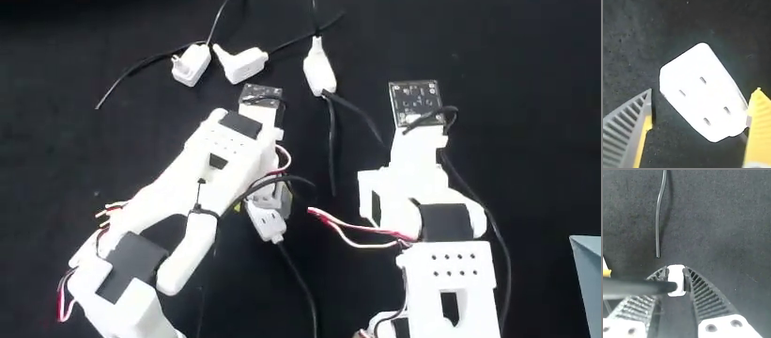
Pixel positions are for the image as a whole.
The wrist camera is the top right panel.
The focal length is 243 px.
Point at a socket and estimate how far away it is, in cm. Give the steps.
Location: (705, 92)
Edges: (676, 57), (733, 136)
Apparent span = √((733 - 676)² + (136 - 57)²) = 97 px
Actual span ≈ 4.7 cm
Depth = focal length × actual span / apparent span = 243 × 4.7 / 97 = 11.8 cm
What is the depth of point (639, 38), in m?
0.12
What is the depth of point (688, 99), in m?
0.12
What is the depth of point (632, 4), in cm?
11.7
